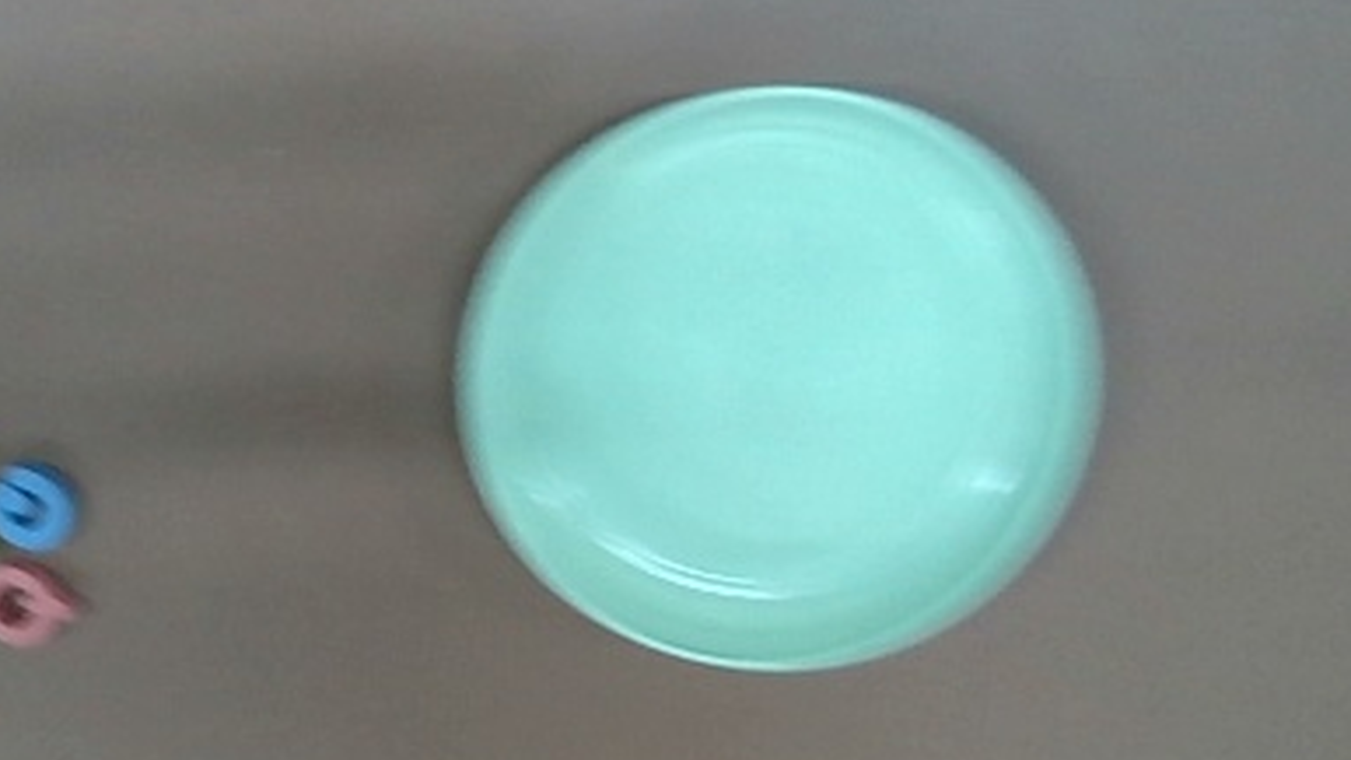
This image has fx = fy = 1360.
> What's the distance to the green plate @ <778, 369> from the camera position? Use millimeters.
It's about 456 millimeters away.
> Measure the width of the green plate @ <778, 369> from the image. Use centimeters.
Approximately 20.3 centimeters.
